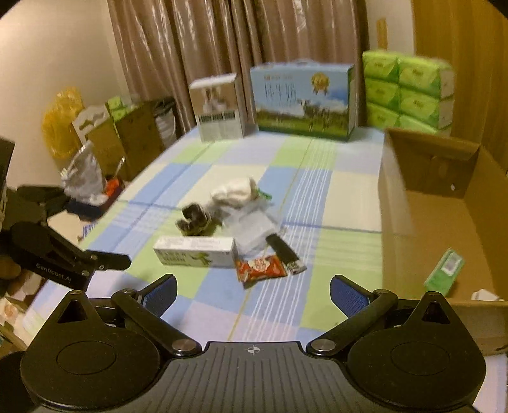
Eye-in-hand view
Prompt: In the camera view, which way is the brown cardboard carton at column 443, row 191 from the cardboard box at column 196, row 251: left or right? Format: JSON
Response: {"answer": "right"}

Prompt: On the image's horizontal axis, does the cardboard box at column 196, row 251 fall left or right of the small green packet at column 441, row 278? Format: JSON
Response: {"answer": "left"}

Prompt: Would the cardboard box at column 196, row 251 turn out narrow enough for fingers spreading to 20 mm? Format: JSON
Response: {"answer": false}

Prompt: Compared with the small green packet at column 441, row 278, is the brown cardboard carton at column 443, row 191 farther from the camera or closer to it? Format: JSON
Response: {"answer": "farther"}

Prompt: Thinking about the small green packet at column 441, row 278, would the cardboard box at column 196, row 251 need to go farther away from the camera or closer to the camera to end up in the same spot? Format: JSON
Response: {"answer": "closer"}

Prompt: If someone slid the brown cardboard carton at column 443, row 191 over to the small green packet at column 441, row 278, would it travel up or down in the frame? Format: JSON
Response: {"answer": "down"}

